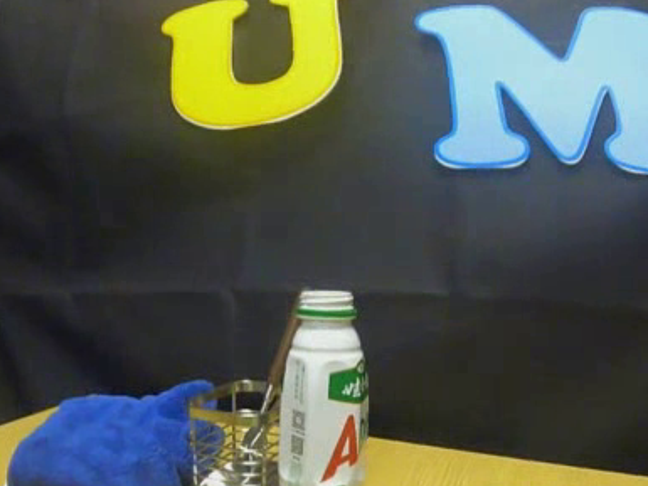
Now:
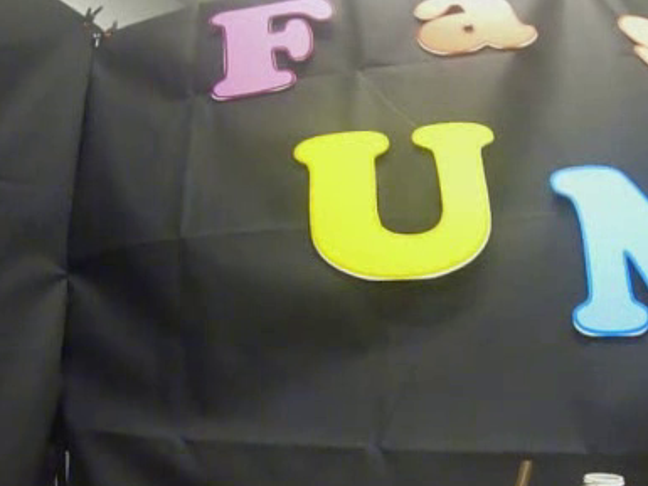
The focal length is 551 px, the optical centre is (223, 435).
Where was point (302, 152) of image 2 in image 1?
[168, 25]
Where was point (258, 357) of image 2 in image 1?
[128, 216]
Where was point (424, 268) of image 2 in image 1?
[273, 112]
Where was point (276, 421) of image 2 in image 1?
[145, 276]
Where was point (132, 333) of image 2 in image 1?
[31, 207]
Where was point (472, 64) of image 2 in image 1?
out of view
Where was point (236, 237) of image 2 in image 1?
[111, 108]
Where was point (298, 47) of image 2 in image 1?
out of view
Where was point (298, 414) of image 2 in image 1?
[162, 268]
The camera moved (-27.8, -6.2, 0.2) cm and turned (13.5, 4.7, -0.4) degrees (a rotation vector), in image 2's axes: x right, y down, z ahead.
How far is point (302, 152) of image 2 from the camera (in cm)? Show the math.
In image 1: (168, 25)
Lens distortion: too large to triangulate
Depth: about 82.1 cm
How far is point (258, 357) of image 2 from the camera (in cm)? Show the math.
In image 1: (128, 216)
Lens distortion: too large to triangulate
Depth: about 87.4 cm
